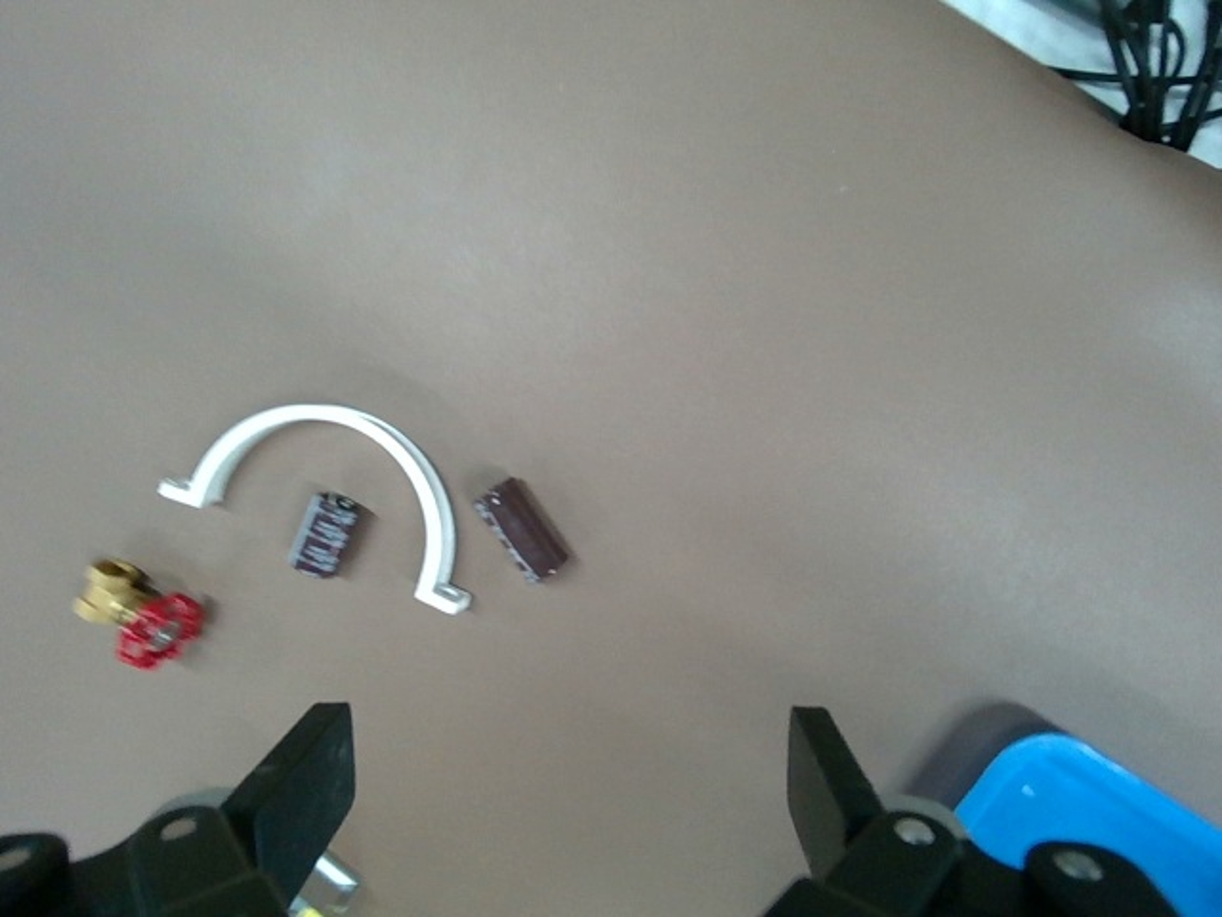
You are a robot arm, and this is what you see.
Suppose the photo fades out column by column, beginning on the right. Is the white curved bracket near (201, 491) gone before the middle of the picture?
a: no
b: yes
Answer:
a
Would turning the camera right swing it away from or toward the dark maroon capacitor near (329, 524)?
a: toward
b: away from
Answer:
b
